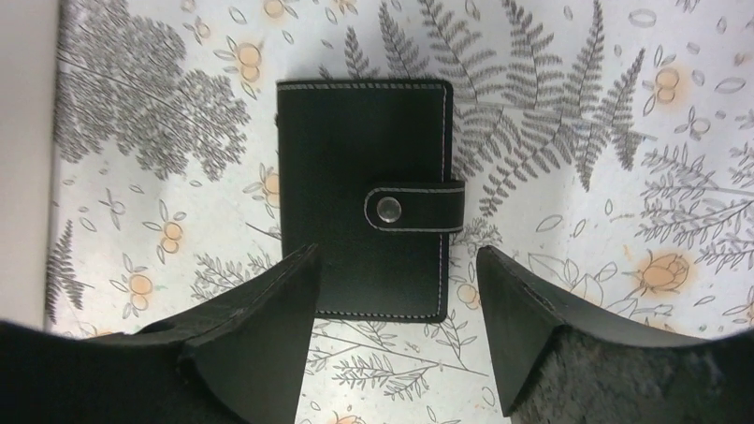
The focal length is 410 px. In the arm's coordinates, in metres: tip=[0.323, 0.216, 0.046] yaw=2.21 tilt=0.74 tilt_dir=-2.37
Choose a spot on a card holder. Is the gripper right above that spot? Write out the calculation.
Card holder: pixel (372, 197)
Spot straight below the gripper: (404, 241)
Offset right in the image ≈ -0.012 m
Offset up in the image ≈ 0.019 m
Image right, in the arm's axes = (cos(yaw), sin(yaw)) = (cos(2.21), sin(2.21)) = (-0.597, 0.803)
Image up, in the arm's axes = (-sin(yaw), cos(yaw)) = (-0.803, -0.597)
Move = offset right · image right + offset up · image up = -0.012 · (-0.597, 0.803) + 0.019 · (-0.803, -0.597) = (-0.008, -0.021) m
Goal = tip + move = (0.323, 0.216) + (-0.008, -0.021) = (0.315, 0.195) m
Distance to move = √((-0.008)² + (-0.021)²) = 0.022 m
Lined up (within 0.02 m)? 0.022 ≥ 0.02, so no
